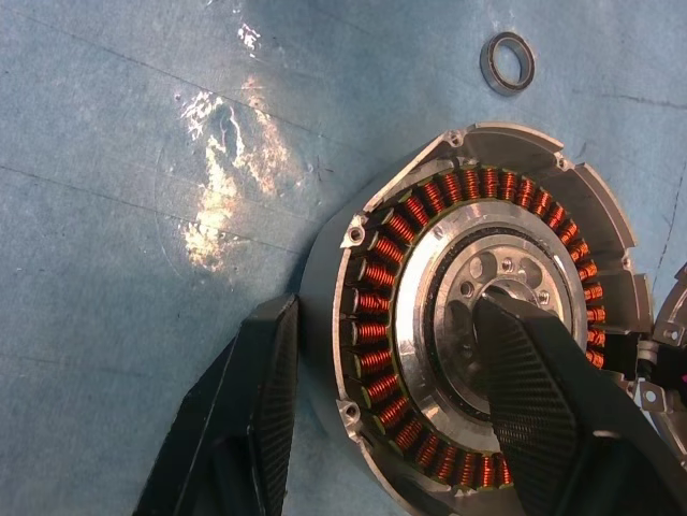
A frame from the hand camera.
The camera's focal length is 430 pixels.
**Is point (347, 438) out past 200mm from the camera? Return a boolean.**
false

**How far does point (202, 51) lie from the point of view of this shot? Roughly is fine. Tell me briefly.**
The camera is 106mm from point (202, 51).

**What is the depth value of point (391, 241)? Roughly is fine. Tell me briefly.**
The camera is 102mm from point (391, 241).

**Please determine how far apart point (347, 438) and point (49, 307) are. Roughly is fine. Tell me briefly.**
Approximately 70mm.

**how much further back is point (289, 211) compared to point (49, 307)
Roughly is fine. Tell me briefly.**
My estimate is 21mm.

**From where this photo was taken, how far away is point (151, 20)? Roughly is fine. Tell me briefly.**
Depth: 102mm.

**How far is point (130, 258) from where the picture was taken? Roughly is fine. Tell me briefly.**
Its depth is about 97mm.

